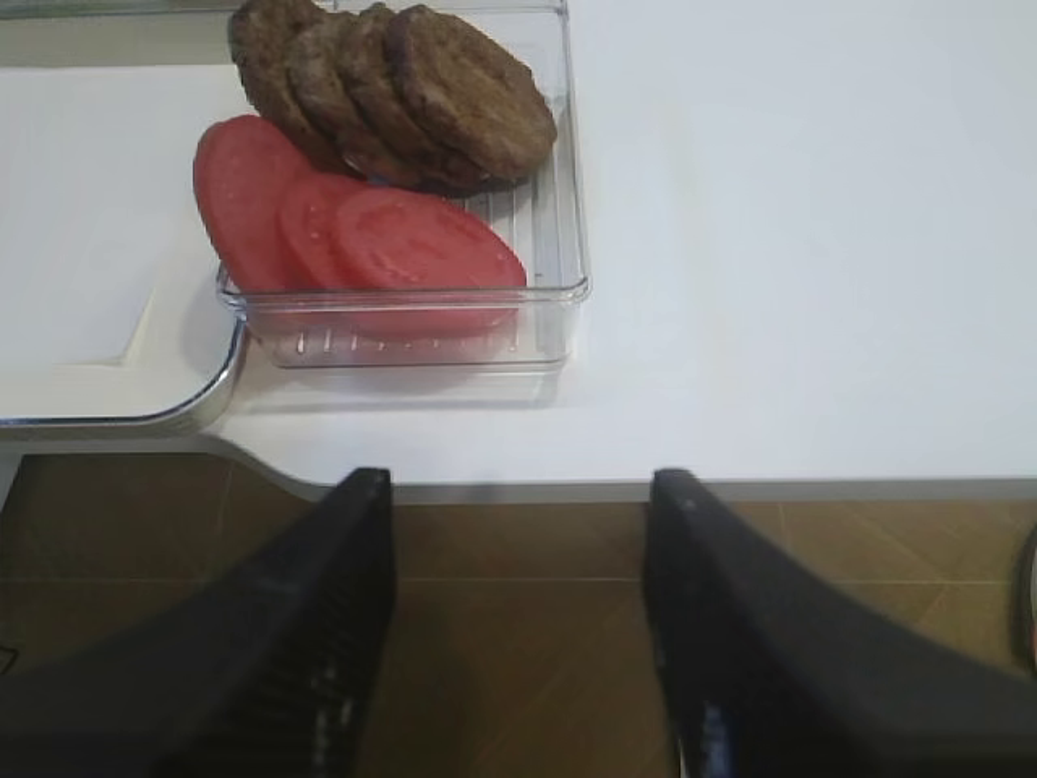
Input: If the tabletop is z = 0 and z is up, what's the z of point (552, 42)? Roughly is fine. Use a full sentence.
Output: Measured up from the tabletop, point (552, 42) is at 26mm.
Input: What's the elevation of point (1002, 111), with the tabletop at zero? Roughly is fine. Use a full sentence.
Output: Point (1002, 111) is 0mm above the tabletop.
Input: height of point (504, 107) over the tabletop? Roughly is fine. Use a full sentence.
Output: Point (504, 107) is 32mm above the tabletop.
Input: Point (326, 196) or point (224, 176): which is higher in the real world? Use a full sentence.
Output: The one that's higher is point (224, 176).
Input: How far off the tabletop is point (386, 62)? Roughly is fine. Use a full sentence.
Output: Relative to the tabletop, the height of point (386, 62) is 59mm.
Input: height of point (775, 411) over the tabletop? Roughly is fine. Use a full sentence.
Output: Point (775, 411) is 0mm above the tabletop.
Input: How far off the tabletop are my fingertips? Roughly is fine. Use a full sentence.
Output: The fingertips are 148mm off the tabletop.
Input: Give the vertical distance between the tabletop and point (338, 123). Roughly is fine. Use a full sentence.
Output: Measured up from the tabletop, point (338, 123) is at 50mm.
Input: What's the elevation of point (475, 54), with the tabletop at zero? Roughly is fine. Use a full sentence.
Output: Measured up from the tabletop, point (475, 54) is at 40mm.
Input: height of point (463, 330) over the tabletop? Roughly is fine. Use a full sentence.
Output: Measured up from the tabletop, point (463, 330) is at 23mm.
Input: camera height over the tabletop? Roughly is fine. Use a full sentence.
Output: The camera is 263mm above the tabletop.
